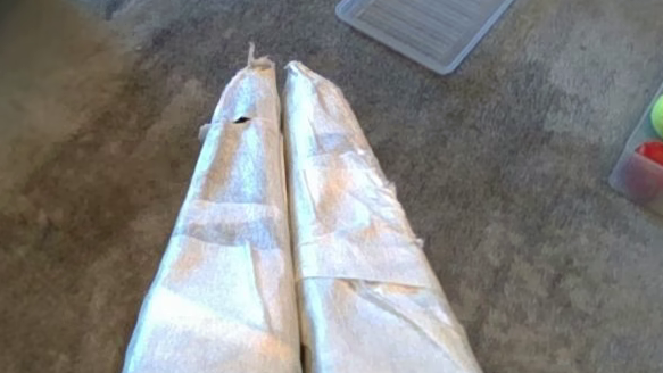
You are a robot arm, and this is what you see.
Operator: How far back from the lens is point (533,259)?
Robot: 86.1 cm
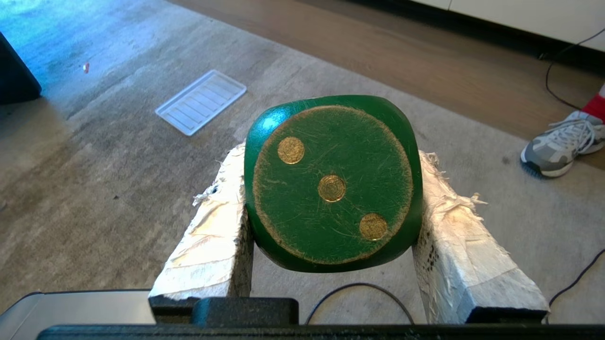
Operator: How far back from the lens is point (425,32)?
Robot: 121.4 cm
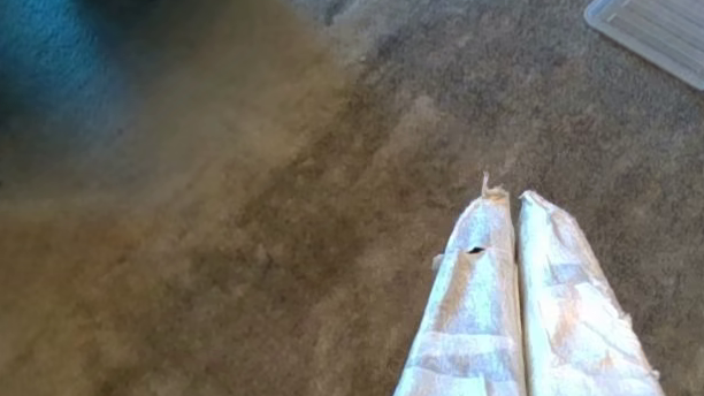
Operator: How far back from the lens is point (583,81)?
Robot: 86.9 cm
